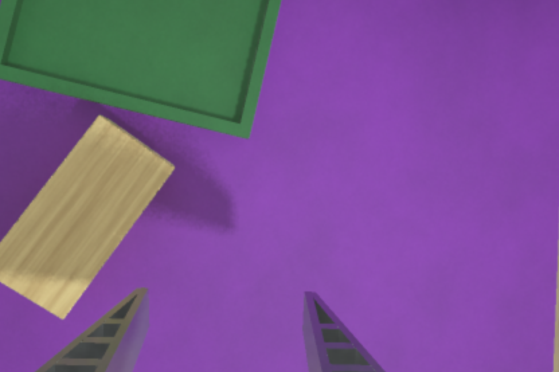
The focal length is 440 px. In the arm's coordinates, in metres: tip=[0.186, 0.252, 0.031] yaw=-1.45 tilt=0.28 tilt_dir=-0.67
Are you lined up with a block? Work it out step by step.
Block: pixel (78, 218)
Going straight down, the gripper lands at: (210, 265)
Offset right in the picture ~ -0.061 m
Offset up in the picture ~ 0.031 m
Picture right, in the arm's axes = (cos(yaw), sin(yaw)) = (cos(-1.45), sin(-1.45)) = (0.121, -0.993)
Picture up, in the arm's axes = (-sin(yaw), cos(yaw)) = (0.993, 0.121)
Move = offset right * picture right + offset up * picture up = -0.061 * (0.121, -0.993) + 0.031 * (0.993, 0.121) = (0.023, 0.064) m
Goal = tip + move = (0.186, 0.252) + (0.023, 0.064) = (0.209, 0.316) m
Length of the move = sqrt(0.023**2 + 0.064**2) = 0.068 m
Lined up (within 0.02 m)? 0.068 >= 0.02, so no
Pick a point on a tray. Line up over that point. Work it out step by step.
Tray: pixel (148, 8)
Going straight down, the gripper lands at: (210, 265)
Offset right in the picture ~ -0.035 m
Offset up in the picture ~ 0.131 m
Picture right, in the arm's axes = (cos(yaw), sin(yaw)) = (cos(-1.45), sin(-1.45)) = (0.121, -0.993)
Picture up, in the arm's axes = (-sin(yaw), cos(yaw)) = (0.993, 0.121)
Move = offset right * picture right + offset up * picture up = -0.035 * (0.121, -0.993) + 0.131 * (0.993, 0.121) = (0.126, 0.051) m
Goal = tip + move = (0.186, 0.252) + (0.126, 0.051) = (0.312, 0.303) m
Length of the move = sqrt(0.126**2 + 0.051**2) = 0.136 m
Lined up to begin with (within 0.02 m)? 0.136 >= 0.02, so no
